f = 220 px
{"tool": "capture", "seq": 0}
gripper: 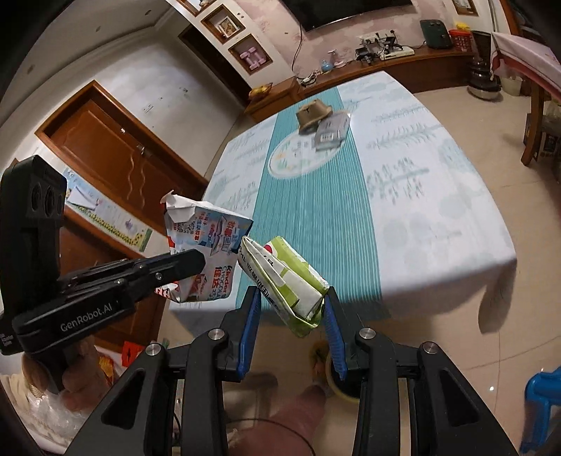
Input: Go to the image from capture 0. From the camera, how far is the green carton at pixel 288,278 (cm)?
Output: 11.8 centimetres
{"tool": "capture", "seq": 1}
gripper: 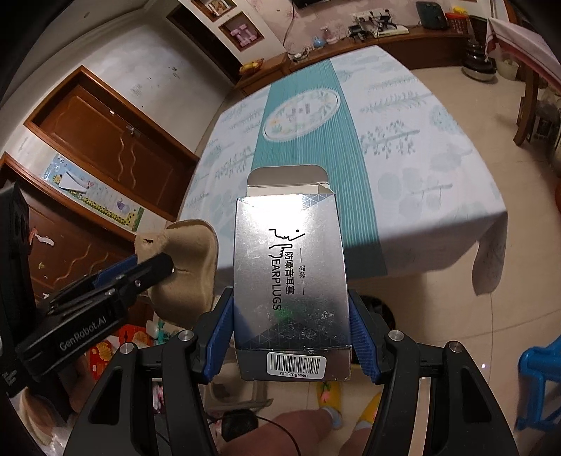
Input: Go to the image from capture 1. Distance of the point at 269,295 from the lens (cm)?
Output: 10.2 centimetres
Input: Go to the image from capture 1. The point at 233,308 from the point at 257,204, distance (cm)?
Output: 5.9 centimetres
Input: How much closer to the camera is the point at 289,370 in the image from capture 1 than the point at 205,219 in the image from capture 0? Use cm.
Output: 6.9 centimetres
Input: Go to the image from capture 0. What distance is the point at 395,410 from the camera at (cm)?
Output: 4.2 centimetres
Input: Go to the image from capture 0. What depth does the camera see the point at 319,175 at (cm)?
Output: 37.7 centimetres
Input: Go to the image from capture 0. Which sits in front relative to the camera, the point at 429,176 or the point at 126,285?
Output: the point at 126,285
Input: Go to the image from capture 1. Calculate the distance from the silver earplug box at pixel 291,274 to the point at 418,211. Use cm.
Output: 19.3 centimetres
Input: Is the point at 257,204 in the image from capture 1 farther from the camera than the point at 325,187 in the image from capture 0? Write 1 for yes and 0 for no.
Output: 0
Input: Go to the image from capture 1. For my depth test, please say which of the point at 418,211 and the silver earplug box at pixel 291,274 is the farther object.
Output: the point at 418,211
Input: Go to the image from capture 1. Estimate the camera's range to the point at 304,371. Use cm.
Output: 8.8 centimetres
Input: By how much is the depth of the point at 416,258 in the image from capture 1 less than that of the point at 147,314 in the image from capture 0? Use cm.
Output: 143.6 centimetres
